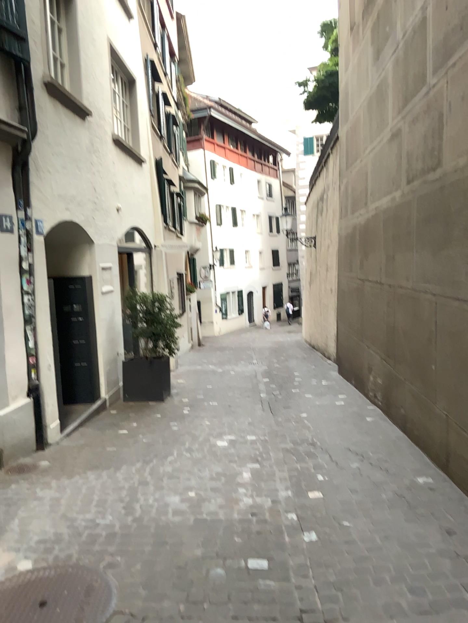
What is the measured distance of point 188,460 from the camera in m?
4.62

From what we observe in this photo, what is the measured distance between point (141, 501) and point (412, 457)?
2.29 m

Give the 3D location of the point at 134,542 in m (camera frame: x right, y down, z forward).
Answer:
(-0.61, 1.40, 3.12)

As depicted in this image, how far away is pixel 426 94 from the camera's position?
13.8ft

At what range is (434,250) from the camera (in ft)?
13.6

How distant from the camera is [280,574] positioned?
9.04 ft

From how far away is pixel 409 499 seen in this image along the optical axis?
361 cm

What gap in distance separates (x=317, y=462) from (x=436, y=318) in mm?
1570

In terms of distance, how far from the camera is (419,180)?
4406mm

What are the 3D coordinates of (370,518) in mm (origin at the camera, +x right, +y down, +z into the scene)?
(872, 1345, 3346)

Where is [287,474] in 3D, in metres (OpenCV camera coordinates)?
(0.43, 1.34, 4.22)

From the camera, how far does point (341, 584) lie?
2639mm

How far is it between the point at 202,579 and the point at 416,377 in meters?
2.74

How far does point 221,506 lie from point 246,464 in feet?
2.83

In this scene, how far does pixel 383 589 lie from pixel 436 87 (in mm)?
3487

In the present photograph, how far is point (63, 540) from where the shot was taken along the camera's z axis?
3170mm

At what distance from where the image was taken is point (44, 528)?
3342 mm
